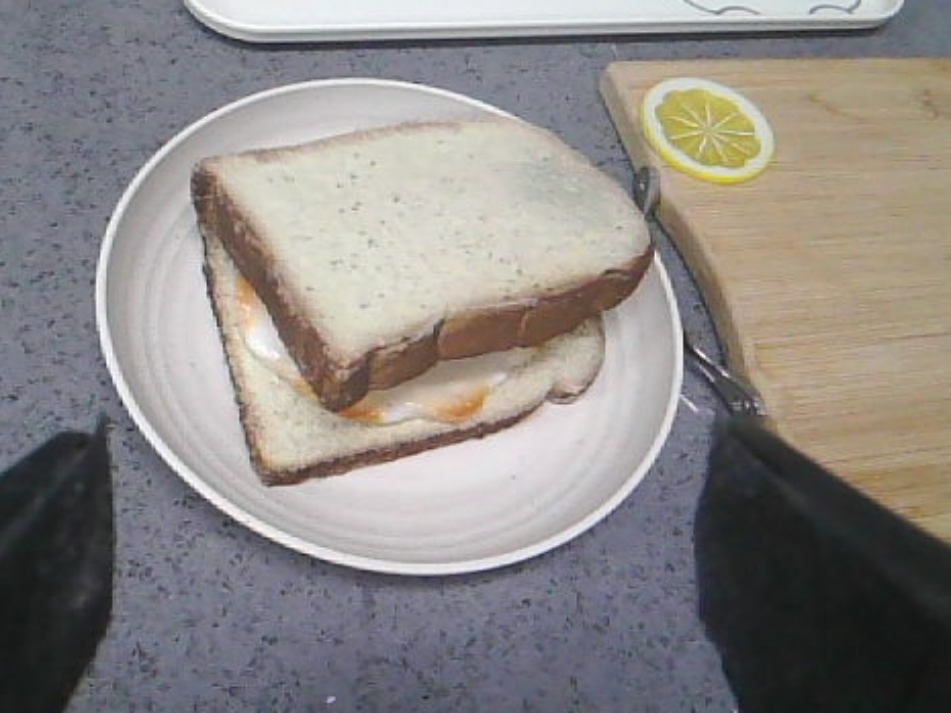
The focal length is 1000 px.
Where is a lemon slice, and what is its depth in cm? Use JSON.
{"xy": [702, 127], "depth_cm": 43.0}
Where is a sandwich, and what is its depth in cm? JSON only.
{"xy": [412, 280], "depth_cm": 30.4}
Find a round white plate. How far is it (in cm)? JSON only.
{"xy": [504, 497], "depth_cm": 32.3}
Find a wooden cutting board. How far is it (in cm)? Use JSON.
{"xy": [876, 276], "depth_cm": 40.6}
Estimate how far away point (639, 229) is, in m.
0.345
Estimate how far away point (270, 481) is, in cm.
30.3
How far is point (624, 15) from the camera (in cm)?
49.2
